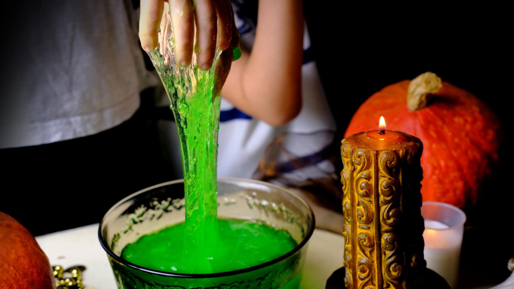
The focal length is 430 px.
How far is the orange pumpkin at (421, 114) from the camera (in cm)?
76.8
